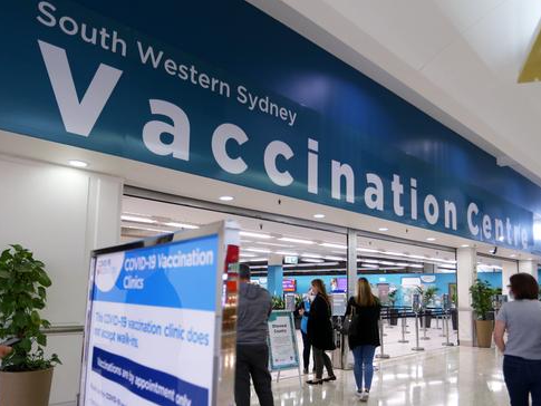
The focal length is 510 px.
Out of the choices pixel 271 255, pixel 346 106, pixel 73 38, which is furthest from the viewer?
pixel 271 255

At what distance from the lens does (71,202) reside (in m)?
4.79

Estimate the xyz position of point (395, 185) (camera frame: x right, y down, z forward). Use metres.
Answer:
(2.03, -0.28, 8.36)

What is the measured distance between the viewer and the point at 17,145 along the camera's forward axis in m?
4.06

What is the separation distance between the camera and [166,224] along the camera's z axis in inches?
313

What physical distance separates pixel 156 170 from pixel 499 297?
11040mm

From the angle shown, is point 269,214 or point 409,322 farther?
point 409,322

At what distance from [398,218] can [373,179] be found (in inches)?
41.3

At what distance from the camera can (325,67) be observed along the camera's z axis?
6.85 meters

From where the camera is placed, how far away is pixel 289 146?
622 centimetres

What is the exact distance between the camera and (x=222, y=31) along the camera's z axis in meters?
5.40

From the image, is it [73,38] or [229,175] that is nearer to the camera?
[73,38]

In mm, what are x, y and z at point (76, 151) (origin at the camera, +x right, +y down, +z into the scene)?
(-1624, -434, 4190)

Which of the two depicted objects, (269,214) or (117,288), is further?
(269,214)

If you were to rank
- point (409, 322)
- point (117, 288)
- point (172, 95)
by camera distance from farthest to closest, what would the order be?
point (409, 322)
point (172, 95)
point (117, 288)

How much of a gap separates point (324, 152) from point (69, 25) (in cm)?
370

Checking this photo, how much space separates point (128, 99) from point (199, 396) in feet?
12.3

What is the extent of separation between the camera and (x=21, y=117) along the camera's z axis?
12.2 ft

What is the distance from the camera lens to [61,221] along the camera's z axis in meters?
4.69

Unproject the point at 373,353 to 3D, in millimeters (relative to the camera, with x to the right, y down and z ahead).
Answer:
(1219, 1785, 6099)

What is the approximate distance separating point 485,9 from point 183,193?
12.5 ft

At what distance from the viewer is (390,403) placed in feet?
20.0

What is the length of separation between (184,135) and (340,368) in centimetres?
543
